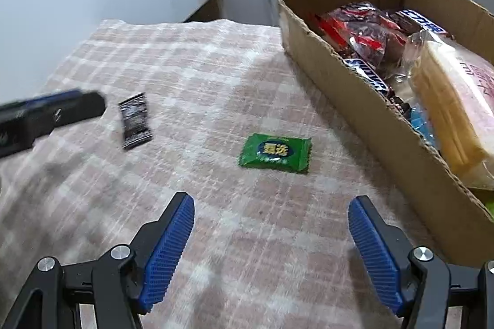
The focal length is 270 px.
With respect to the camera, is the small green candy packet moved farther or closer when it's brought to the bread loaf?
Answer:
closer
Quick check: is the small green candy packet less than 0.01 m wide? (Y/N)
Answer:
N
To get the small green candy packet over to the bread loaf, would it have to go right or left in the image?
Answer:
right
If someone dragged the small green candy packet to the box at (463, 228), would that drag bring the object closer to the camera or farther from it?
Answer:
closer
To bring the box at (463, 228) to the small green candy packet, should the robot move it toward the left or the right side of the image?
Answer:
left
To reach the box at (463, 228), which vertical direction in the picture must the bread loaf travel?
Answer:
down
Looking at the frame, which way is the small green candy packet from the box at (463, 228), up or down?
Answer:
up
